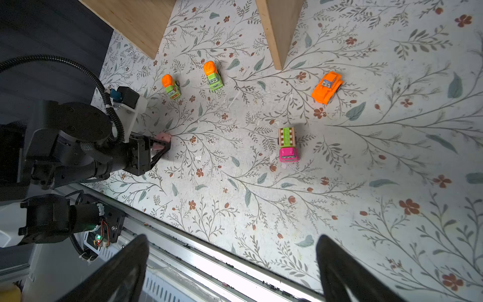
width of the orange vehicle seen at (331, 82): 0.03 m.
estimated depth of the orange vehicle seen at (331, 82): 0.25 m.
